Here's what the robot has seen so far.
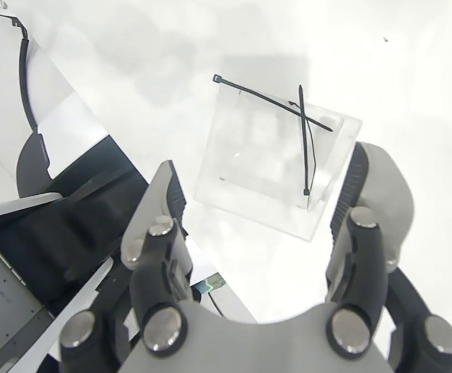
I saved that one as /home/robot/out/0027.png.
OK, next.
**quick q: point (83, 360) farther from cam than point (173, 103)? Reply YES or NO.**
NO

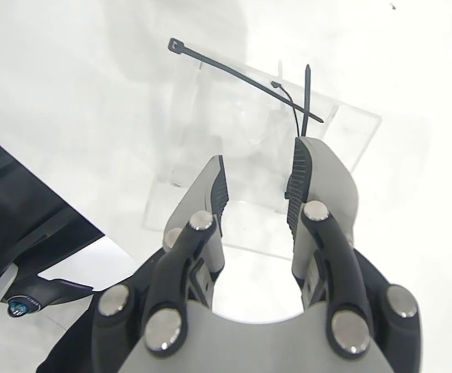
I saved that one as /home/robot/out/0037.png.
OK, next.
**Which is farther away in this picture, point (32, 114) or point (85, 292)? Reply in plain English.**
Point (85, 292) is further away.

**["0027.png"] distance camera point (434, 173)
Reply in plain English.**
The camera is 0.166 m from point (434, 173).

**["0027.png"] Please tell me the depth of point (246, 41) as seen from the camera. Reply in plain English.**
Estimated at 0.174 m.

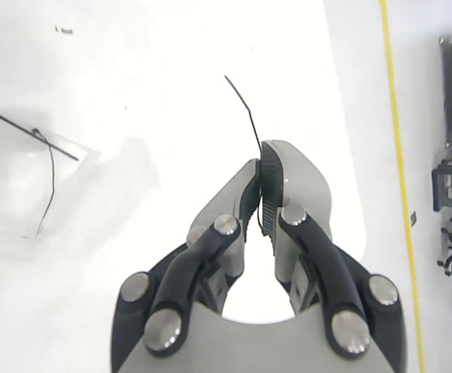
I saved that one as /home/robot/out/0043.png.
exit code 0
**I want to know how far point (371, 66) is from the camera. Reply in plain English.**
Around 1.549 m.

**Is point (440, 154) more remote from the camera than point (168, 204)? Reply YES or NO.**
YES

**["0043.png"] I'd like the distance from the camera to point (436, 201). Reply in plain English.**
2.369 m or so.

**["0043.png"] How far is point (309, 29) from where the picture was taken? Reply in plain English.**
Around 0.361 m.

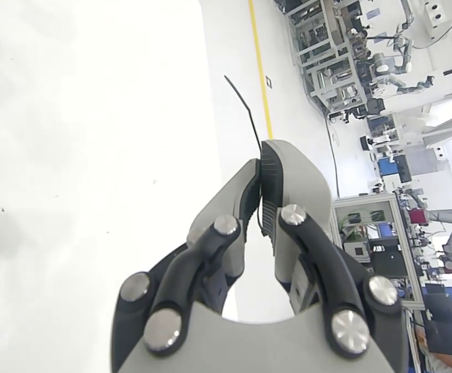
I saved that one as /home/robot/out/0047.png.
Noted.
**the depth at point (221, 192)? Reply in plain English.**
Point (221, 192) sits about 0.105 m away.

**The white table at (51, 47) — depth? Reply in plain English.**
Its depth is about 0.343 m.

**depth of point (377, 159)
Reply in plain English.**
Estimated at 5.701 m.

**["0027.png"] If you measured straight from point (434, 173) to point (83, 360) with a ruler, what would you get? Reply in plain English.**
About 0.219 m, straight-line.

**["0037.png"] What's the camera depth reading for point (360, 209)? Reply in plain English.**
Around 0.176 m.

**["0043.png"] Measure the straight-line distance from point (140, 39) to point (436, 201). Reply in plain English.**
3.157 m or so.

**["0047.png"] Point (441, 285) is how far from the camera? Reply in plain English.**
Maybe 2.818 m.

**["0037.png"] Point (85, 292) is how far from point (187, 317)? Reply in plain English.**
Straight line: 0.750 m.

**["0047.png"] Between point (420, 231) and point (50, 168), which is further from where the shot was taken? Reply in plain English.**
That would be point (420, 231).

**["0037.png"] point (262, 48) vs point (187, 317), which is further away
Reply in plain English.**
My answer is point (262, 48).

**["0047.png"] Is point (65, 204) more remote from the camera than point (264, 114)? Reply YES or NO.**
NO

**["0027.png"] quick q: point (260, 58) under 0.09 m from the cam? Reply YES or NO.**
NO

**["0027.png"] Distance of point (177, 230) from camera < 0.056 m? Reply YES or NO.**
NO

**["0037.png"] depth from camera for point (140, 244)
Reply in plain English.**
I'd estimate 0.202 m.

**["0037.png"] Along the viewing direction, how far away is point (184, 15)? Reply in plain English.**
It's 0.123 m away.

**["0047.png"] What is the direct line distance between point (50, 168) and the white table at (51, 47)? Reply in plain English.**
The distance is about 0.164 m.

